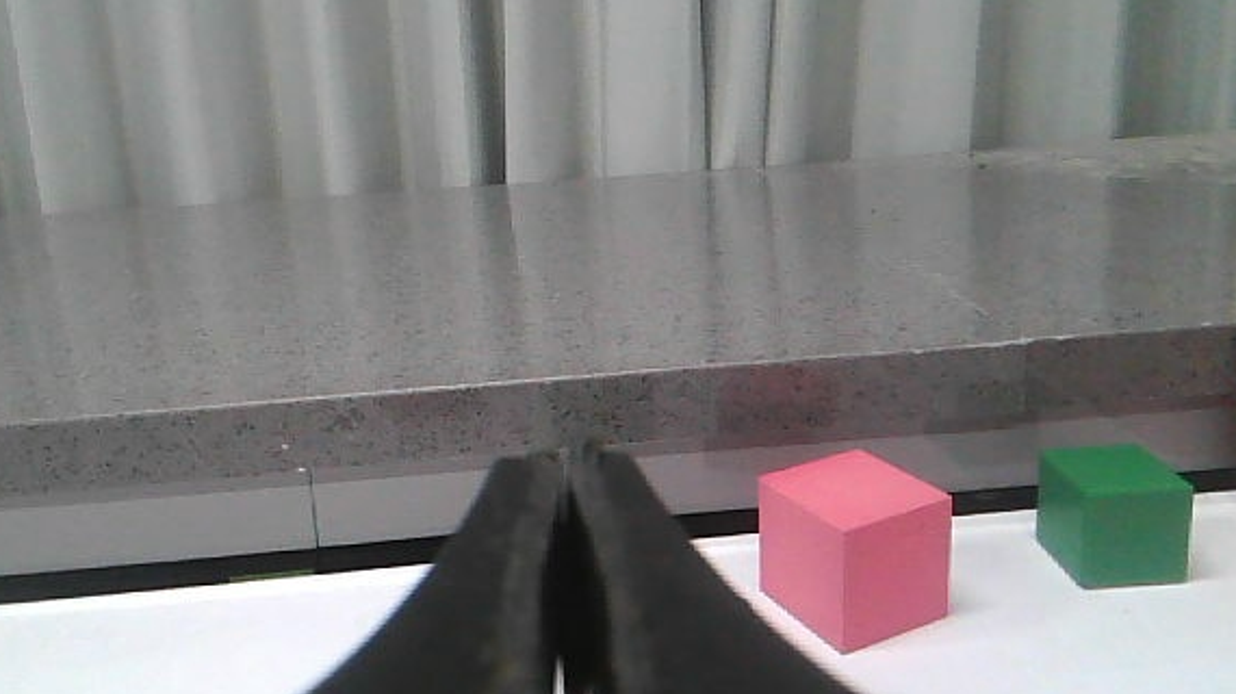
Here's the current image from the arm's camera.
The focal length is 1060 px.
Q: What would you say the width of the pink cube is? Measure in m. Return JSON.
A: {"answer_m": 0.084}
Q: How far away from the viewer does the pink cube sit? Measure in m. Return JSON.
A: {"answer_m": 0.448}
